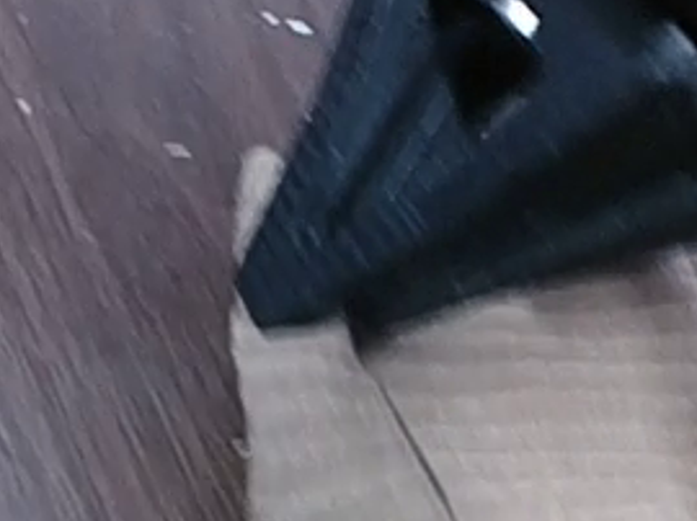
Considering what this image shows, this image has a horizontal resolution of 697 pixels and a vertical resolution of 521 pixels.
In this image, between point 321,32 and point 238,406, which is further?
point 321,32

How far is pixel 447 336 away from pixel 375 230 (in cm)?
4.4

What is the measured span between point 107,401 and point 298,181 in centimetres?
4.8

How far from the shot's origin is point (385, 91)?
134 mm

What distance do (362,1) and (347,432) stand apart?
7.1cm

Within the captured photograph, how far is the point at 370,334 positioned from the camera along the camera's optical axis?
146 mm

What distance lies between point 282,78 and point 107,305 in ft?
0.233

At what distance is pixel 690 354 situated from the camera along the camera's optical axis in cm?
17.8

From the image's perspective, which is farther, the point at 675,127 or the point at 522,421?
the point at 522,421

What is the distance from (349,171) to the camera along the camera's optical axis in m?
0.134

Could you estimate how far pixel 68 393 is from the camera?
140 mm

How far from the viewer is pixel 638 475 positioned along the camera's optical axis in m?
0.157

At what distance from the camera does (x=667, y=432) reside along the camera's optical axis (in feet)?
0.540

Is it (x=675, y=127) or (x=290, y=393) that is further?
(x=290, y=393)

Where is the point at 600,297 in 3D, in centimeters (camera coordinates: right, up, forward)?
(5.3, -0.8, 17.9)

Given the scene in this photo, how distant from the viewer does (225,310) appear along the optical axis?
15.7 centimetres

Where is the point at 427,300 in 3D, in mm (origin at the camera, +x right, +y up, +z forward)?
(12, -6, 139)

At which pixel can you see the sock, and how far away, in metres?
[574, 460], 0.155 metres
